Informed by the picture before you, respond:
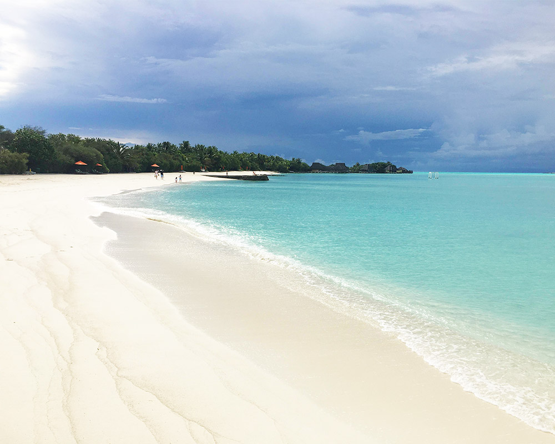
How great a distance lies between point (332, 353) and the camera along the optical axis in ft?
16.4

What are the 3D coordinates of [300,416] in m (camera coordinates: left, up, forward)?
(-0.21, -1.74, 3.54)

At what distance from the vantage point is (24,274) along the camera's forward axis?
7.48 m

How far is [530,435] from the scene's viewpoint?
347 cm

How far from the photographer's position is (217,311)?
21.2 feet

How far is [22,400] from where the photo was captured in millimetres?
3432

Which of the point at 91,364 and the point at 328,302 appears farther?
the point at 328,302

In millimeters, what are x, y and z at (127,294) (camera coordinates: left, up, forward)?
(2613, -1261, 6863)

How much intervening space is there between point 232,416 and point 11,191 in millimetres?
31787

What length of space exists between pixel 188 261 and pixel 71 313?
4.62m

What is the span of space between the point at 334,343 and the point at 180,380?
2207 mm

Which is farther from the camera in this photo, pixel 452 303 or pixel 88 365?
pixel 452 303

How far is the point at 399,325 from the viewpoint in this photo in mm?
6273

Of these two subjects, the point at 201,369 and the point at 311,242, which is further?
the point at 311,242

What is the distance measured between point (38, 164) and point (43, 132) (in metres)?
16.8

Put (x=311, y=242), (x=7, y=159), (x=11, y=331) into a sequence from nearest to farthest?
(x=11, y=331), (x=311, y=242), (x=7, y=159)

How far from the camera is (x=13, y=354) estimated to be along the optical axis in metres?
4.28

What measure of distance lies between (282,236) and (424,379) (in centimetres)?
1215

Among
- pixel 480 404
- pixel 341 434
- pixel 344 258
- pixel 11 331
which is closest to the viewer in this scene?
pixel 341 434

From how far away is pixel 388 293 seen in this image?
8414mm

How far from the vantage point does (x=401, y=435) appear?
3363 mm

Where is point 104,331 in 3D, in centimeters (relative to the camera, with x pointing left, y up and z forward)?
(224, -142, 511)

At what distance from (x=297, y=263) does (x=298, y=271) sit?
0.96m
